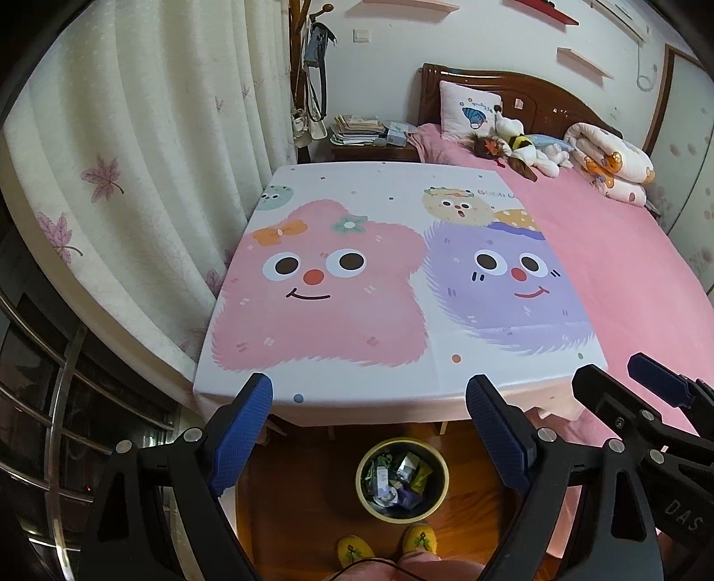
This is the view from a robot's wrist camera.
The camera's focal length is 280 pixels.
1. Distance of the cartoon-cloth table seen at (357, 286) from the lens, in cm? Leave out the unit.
43.8
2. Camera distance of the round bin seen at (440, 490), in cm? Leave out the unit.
58.6
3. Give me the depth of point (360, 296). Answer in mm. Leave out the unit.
427
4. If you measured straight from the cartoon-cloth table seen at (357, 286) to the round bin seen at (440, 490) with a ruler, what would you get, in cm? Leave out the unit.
57.3
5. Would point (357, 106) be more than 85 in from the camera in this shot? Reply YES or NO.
NO
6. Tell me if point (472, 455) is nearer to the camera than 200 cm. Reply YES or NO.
YES
